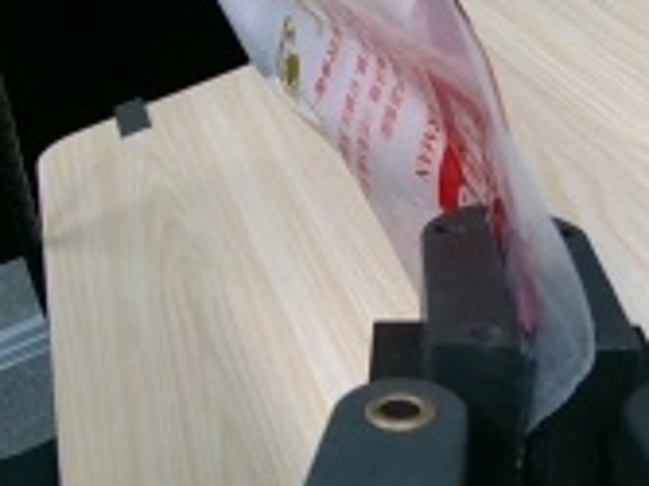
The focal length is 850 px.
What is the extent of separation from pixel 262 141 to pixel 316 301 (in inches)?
6.09

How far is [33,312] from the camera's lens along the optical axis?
1.482m

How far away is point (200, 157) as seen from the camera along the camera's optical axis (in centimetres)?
51.6

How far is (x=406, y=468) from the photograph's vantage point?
6.7 cm

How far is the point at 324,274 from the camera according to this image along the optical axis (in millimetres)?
398

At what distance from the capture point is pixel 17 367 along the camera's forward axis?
140.8cm

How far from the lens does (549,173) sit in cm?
40.6

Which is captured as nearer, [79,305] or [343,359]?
[343,359]

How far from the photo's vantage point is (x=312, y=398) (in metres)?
0.340

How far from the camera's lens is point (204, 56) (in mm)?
1301

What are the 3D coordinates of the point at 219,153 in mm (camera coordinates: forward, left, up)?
(512, 61, 54)

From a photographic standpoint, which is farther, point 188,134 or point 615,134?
point 188,134

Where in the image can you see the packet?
[355, 52]

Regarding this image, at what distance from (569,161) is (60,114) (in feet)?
3.334

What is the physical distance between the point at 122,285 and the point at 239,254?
6.2cm

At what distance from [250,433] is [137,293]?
4.81 inches

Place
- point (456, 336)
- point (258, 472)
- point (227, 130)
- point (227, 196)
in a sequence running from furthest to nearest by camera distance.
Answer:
point (227, 130)
point (227, 196)
point (258, 472)
point (456, 336)

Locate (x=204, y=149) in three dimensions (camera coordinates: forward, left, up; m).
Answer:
(0.523, 0.071, 0.057)
